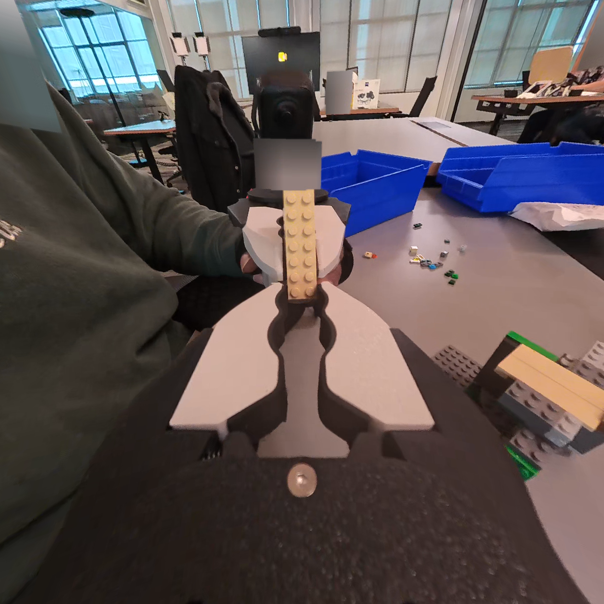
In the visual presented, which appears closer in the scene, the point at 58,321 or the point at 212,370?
the point at 212,370

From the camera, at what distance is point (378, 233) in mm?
510

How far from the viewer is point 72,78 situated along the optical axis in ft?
15.37

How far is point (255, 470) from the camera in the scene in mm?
51

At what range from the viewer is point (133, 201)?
333 millimetres

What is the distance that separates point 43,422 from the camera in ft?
0.51

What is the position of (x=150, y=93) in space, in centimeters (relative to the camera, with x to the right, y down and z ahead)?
(-286.8, -394.4, 478.8)

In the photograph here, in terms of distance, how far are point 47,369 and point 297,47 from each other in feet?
21.42

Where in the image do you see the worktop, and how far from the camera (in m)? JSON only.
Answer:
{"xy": [490, 294], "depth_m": 0.352}

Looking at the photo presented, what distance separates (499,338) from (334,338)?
0.970 ft

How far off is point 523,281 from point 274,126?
1.313 ft

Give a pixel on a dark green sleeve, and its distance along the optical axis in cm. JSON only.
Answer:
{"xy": [137, 235], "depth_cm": 35.0}

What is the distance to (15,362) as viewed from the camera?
0.503 ft

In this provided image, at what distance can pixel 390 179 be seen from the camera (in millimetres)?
471

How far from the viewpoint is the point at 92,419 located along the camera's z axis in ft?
0.59

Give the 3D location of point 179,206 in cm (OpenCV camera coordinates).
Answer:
(-17.8, -13.8, 36.6)

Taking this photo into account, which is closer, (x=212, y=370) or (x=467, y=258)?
(x=212, y=370)

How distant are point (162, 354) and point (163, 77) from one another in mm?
5485

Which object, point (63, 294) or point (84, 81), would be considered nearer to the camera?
point (63, 294)
